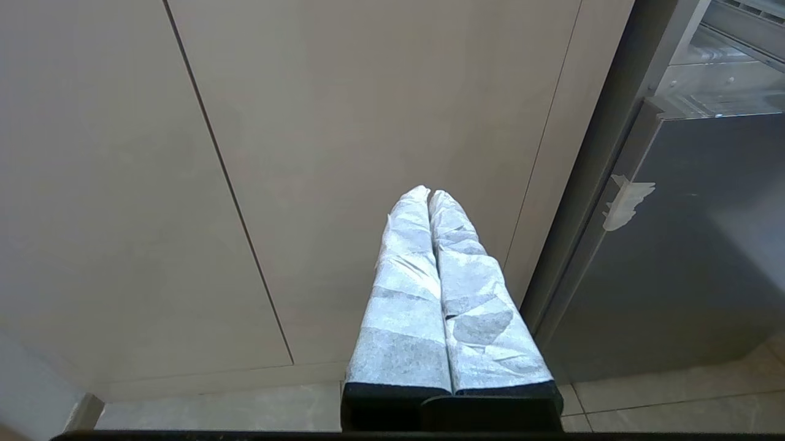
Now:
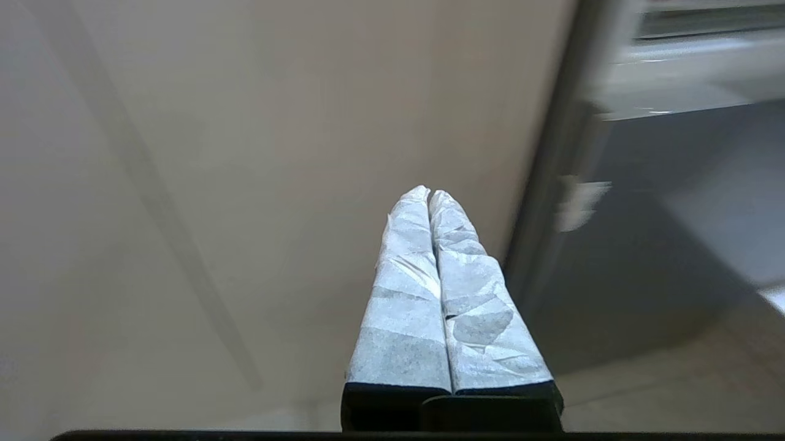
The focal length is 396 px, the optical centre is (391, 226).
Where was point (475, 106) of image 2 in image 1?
[524, 100]
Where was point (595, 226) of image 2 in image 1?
[638, 229]
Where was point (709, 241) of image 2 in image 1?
[759, 254]
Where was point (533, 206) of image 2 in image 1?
[574, 205]
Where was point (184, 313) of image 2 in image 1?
[227, 285]
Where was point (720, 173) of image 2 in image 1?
[778, 182]
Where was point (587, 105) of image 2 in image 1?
[643, 103]
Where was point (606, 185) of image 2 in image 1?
[649, 186]
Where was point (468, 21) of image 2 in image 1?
[525, 15]
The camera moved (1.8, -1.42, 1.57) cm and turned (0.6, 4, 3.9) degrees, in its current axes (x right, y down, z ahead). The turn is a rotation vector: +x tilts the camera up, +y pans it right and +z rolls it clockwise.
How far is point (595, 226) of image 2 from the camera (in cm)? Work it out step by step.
Match in image 1: (638, 229)
Lens distortion: small
Without the rotation = (638, 229) rotated by (-0.6, -4, -3.9) degrees = (601, 218)
Shift in y = 218 - 226 = -8 px, too small to triangulate
Depth by eye ≈ 63.0 cm
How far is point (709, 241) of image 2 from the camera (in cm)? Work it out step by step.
Match in image 1: (759, 254)
Lens distortion: small
Without the rotation = (759, 254) rotated by (-0.6, -4, -3.9) degrees = (712, 234)
Shift in y = 234 - 241 = -7 px, too small to triangulate
Depth by eye ≈ 71.7 cm
